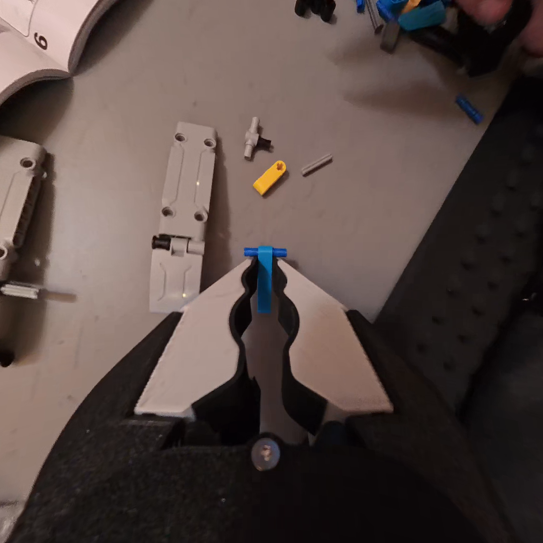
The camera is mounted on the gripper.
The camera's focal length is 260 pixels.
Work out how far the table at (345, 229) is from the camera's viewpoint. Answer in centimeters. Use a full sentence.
The distance from the camera to the table at (345, 229) is 18.1 cm.
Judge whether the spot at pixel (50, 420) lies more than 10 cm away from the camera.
Yes
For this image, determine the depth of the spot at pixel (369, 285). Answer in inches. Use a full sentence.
From where the picture was taken, the spot at pixel (369, 285) is about 7.2 in away.
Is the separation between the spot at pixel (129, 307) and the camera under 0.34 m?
Yes
